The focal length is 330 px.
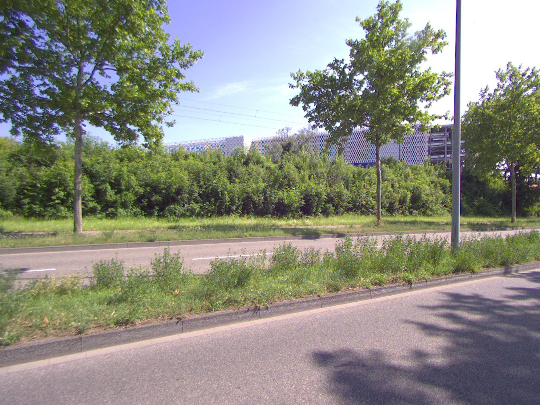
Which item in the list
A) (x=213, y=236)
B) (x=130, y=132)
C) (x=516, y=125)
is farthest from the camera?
(x=516, y=125)

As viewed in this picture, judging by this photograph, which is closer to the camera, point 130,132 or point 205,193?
point 130,132

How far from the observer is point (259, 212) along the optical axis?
27.3m

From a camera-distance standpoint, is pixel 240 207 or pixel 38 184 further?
pixel 240 207

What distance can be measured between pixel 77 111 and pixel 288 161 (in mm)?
23591

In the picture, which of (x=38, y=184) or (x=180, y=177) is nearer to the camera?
(x=38, y=184)

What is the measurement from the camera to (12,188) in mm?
20587

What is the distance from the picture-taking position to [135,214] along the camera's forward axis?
22812 mm

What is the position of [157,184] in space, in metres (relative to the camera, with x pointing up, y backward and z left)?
(1.25, -24.23, 8.06)

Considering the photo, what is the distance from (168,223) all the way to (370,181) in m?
23.6

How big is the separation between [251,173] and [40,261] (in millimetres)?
24112

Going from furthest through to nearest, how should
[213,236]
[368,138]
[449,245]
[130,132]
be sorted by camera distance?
[368,138] → [130,132] → [213,236] → [449,245]

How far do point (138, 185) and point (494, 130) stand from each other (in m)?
26.0

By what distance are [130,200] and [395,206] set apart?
84.7ft

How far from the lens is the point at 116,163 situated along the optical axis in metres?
24.3

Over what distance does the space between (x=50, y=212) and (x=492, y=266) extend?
22675mm

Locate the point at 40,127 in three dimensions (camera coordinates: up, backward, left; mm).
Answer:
(2998, -14124, 9477)

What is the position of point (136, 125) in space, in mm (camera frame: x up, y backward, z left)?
(2970, -13603, 5377)

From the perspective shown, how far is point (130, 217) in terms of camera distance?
2074cm

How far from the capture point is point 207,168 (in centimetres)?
2691

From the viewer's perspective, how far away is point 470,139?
82.9 ft

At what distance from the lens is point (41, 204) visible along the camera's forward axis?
20914 millimetres

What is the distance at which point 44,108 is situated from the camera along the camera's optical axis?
45.2ft
